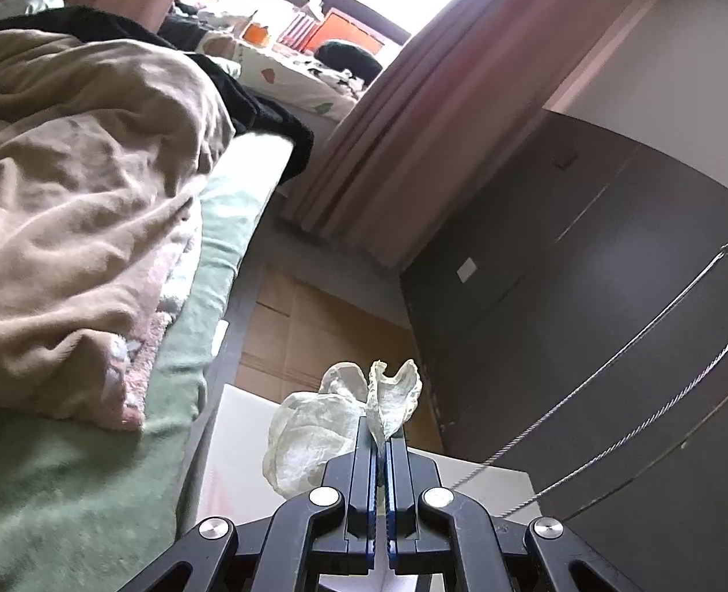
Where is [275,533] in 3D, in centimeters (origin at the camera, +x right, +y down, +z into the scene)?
(-2.0, 5.0, 6.2)

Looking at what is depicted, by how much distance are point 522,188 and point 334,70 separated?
0.985 meters

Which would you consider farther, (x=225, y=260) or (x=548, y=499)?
(x=548, y=499)

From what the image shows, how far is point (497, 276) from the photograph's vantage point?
122.4 cm

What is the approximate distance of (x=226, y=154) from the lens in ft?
2.274

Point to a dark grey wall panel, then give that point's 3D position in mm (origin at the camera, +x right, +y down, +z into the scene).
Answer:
(606, 290), at (658, -33, 806)

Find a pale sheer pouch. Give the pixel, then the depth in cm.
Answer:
(311, 441), 11.5 cm

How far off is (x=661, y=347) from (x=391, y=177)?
1238 millimetres

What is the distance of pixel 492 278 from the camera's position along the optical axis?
1.246 m

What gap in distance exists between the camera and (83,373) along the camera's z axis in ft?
0.607

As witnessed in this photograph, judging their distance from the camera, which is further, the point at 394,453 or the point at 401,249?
the point at 401,249

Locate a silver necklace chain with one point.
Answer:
(698,379)

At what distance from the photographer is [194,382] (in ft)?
0.950

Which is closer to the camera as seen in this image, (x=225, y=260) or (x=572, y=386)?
(x=225, y=260)

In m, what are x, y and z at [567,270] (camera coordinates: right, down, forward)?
(0.618, -0.091, 0.959)

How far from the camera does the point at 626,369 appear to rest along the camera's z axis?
660 mm

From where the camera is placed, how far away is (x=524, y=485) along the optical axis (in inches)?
16.46

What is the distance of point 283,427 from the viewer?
0.396 ft

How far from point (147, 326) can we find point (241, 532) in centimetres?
26.1

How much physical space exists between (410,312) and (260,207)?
3.637ft
